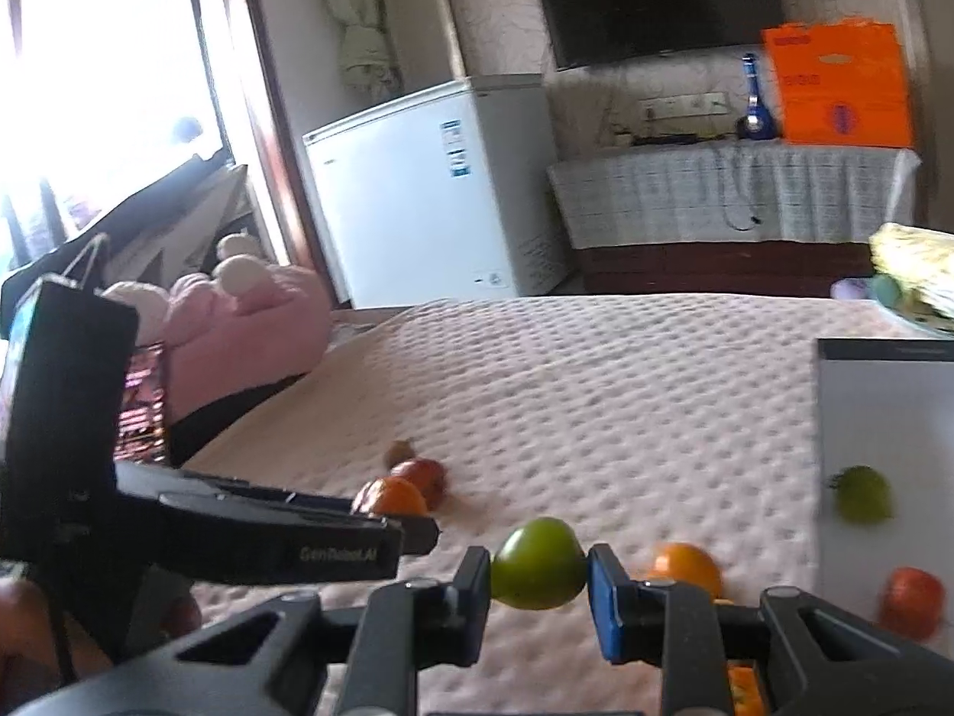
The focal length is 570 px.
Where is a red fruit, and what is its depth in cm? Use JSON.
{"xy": [912, 600], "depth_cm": 17.8}
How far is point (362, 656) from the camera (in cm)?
7.0
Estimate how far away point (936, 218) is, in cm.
156.4
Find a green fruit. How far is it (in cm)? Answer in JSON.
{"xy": [534, 573], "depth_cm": 13.5}
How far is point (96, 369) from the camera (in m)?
0.12
